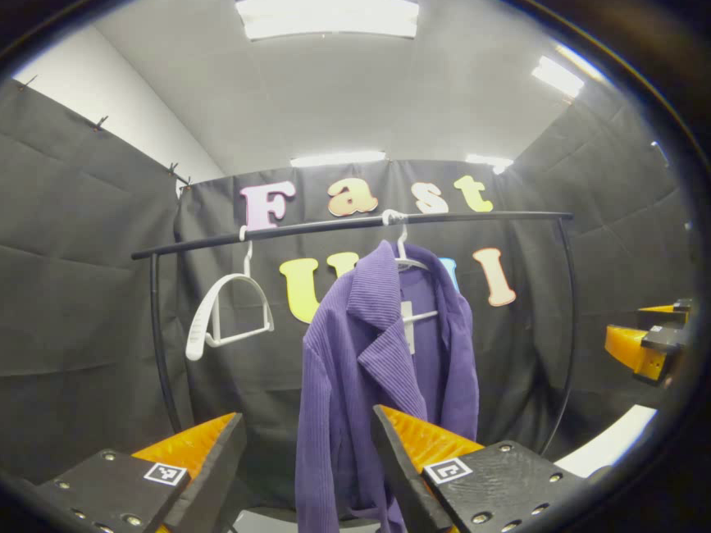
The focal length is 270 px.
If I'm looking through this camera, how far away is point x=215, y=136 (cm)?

207.4 centimetres.

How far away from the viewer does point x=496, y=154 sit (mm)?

2601 millimetres.

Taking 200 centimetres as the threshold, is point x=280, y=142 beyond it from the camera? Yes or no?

Yes.

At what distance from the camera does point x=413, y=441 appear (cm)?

9.1 centimetres.

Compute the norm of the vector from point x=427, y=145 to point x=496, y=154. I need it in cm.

92.7 centimetres.

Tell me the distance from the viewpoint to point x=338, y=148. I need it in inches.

103.5 inches.

